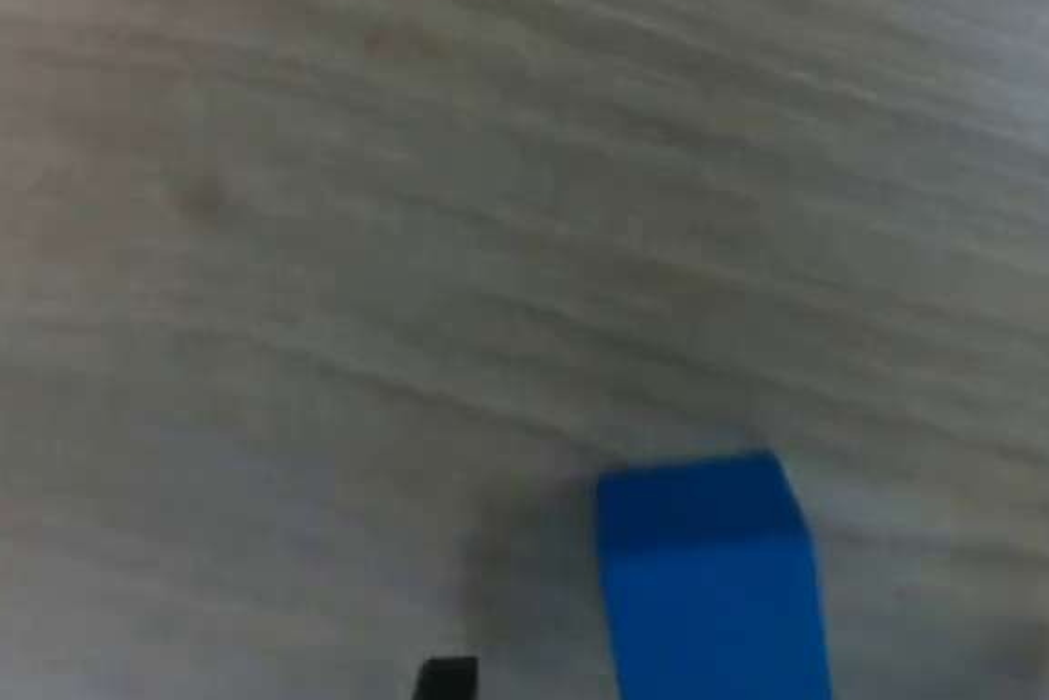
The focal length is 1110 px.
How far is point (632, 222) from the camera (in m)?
0.148
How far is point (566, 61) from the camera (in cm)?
14.4
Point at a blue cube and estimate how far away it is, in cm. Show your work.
Position in the image: (705, 545)
Endpoints: (608, 613), (817, 586)
Apparent span = sqrt((817 - 608)^2 + (613 - 586)^2) = 211 px
Actual span ≈ 2.5 cm
Depth = focal length * actual span / apparent span = 1110 * 2.5 / 211 = 13.2 cm
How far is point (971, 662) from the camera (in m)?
0.161
